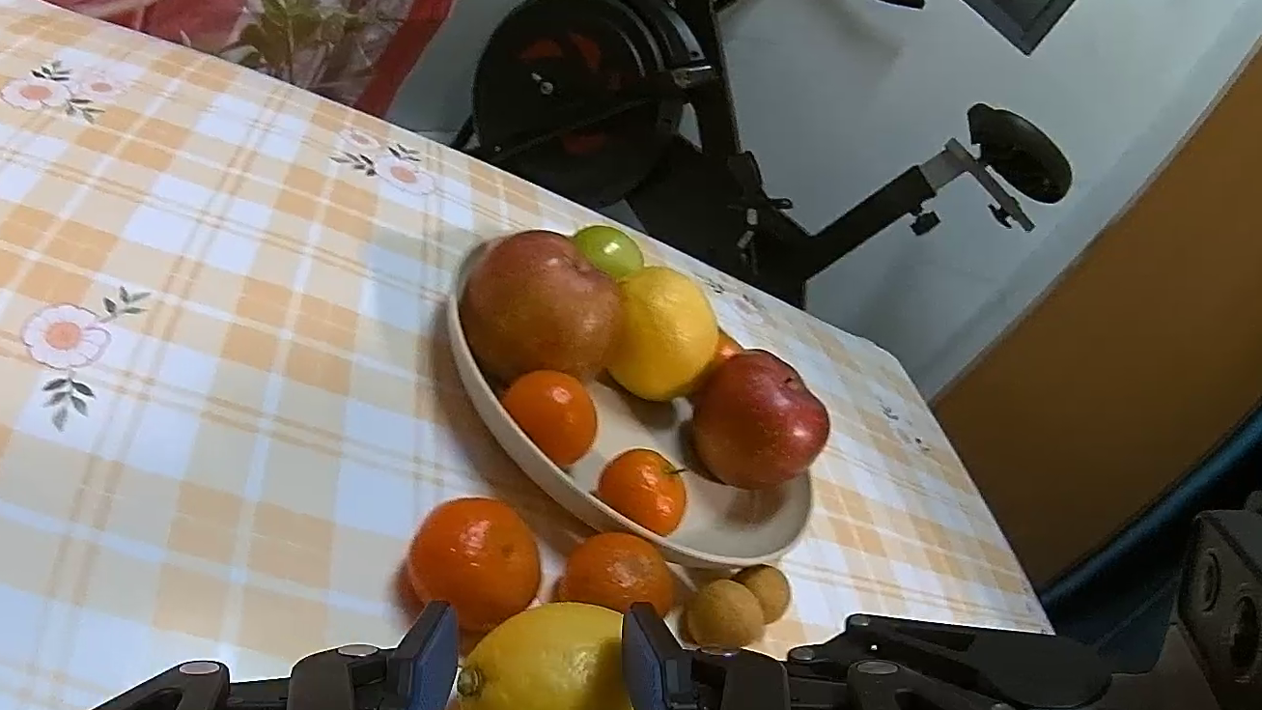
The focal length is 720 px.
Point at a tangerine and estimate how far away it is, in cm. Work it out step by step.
Location: (473, 555)
Endpoints: (417, 594), (529, 529)
Apparent size = sqrt((529 - 417)**2 + (594 - 529)**2) = 129 px
True size ~ 3.8 cm
Depth = focal length * true size / apparent size = 720 * 3.8 / 129 = 21.2 cm
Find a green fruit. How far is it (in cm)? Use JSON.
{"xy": [618, 246], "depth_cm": 34.0}
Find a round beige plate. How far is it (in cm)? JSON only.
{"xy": [731, 529], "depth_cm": 31.5}
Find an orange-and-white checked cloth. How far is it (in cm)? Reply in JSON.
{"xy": [119, 390], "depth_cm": 20.2}
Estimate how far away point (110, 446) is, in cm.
18.9
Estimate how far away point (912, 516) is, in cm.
44.3
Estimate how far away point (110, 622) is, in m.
0.159
